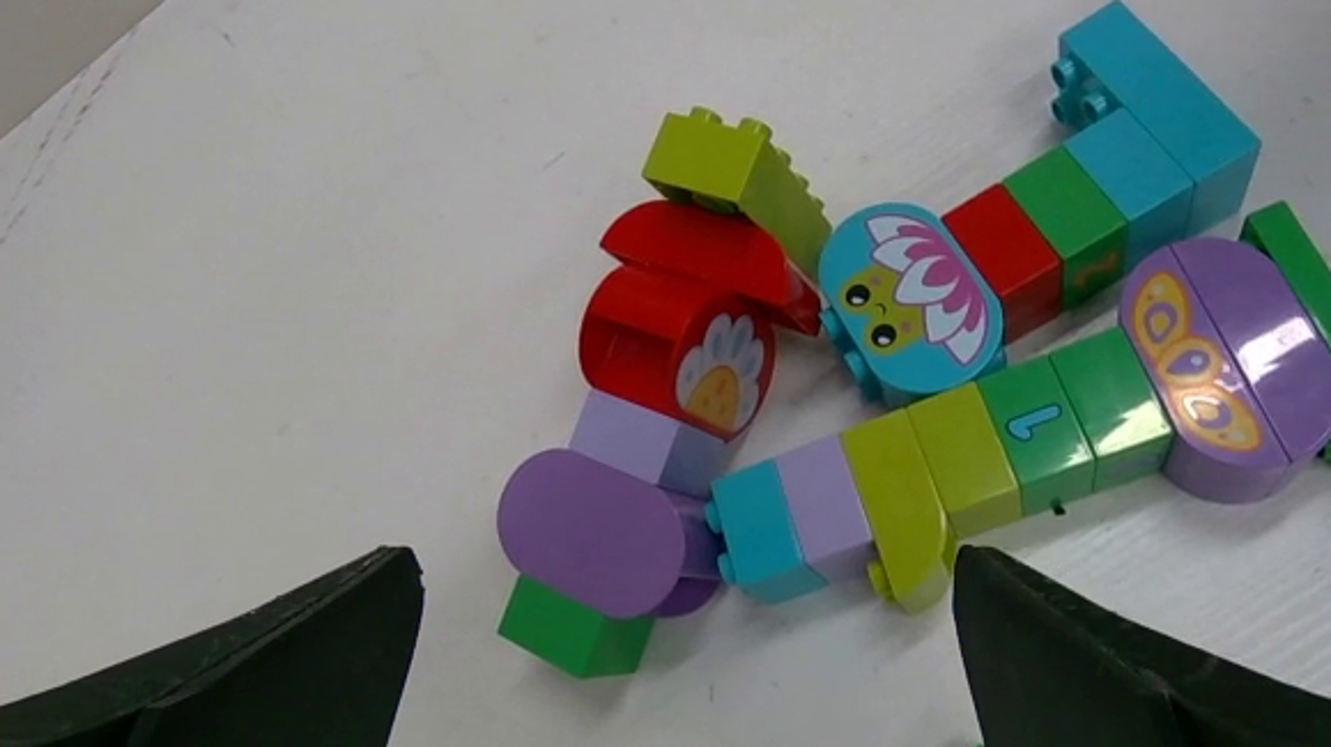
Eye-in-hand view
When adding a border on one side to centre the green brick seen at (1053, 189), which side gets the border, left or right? right
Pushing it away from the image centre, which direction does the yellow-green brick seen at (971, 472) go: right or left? right
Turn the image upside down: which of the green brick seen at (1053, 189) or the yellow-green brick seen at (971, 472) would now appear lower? the green brick
